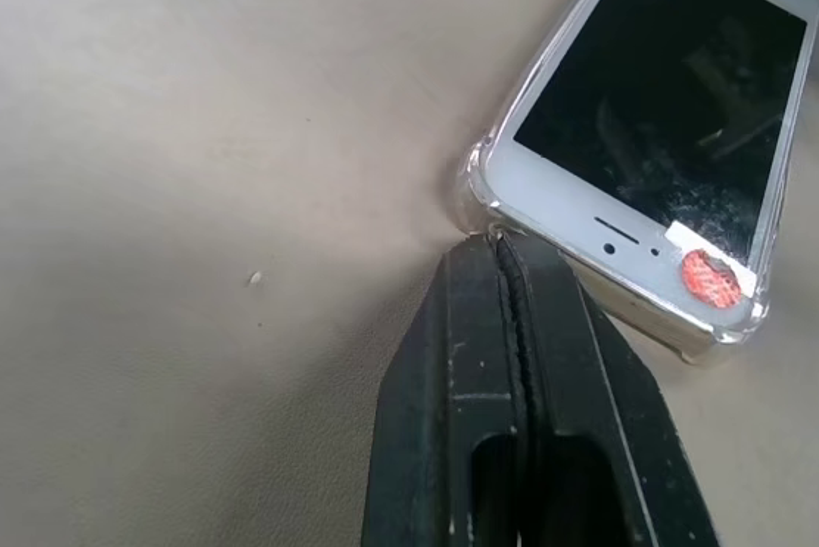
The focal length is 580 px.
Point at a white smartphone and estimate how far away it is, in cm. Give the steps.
Pixel: (638, 151)
Edge pixels: (546, 44), (782, 197)
Span in pixels = sqrt((782 - 546)^2 + (197 - 44)^2) = 281 px
True span ≈ 5.9 cm
Depth = focal length * true span / span in pixels = 580 * 5.9 / 281 = 12.2 cm
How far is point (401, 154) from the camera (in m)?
0.114
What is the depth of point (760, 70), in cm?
13.9
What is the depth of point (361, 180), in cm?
10.9
